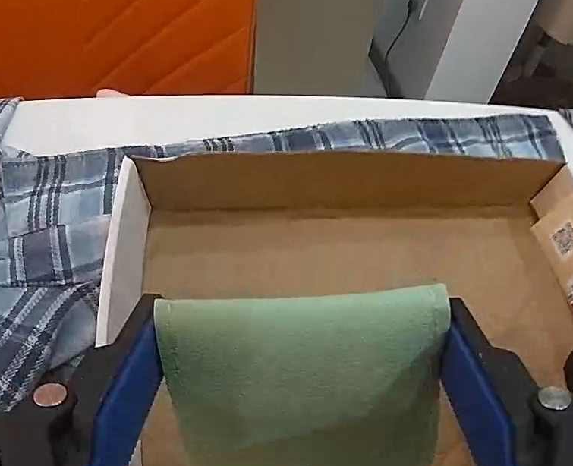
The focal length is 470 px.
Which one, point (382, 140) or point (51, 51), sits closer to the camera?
point (382, 140)

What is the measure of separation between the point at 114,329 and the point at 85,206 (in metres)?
0.09

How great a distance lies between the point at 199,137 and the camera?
0.891 ft

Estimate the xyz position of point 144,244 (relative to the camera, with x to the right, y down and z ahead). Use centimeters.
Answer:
(-6.6, 0.6, 21.1)

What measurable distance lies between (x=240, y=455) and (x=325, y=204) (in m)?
0.15

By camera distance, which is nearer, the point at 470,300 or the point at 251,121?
the point at 470,300

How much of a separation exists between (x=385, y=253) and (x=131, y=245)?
0.402 ft

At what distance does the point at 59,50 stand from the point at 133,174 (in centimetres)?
34.9

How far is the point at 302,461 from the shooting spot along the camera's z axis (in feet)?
0.35

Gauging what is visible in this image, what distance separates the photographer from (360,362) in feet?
0.34

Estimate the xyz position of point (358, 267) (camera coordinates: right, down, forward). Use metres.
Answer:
(0.035, 0.017, 0.225)

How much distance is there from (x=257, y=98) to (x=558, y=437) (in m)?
0.28

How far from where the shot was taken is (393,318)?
0.336 feet

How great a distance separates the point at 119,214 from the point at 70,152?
3.88 inches

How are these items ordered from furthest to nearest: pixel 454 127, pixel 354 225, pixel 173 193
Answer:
pixel 454 127, pixel 354 225, pixel 173 193

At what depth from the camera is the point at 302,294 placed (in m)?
0.21

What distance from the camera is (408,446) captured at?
0.11m

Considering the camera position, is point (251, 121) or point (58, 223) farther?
point (251, 121)

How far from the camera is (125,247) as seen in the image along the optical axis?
7.17 inches

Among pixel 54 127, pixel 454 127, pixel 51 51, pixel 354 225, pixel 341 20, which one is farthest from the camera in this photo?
pixel 341 20

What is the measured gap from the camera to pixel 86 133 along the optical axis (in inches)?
10.20

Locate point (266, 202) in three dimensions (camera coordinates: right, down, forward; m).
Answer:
(-0.010, -0.015, 0.228)

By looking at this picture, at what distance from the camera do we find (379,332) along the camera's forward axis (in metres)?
0.10
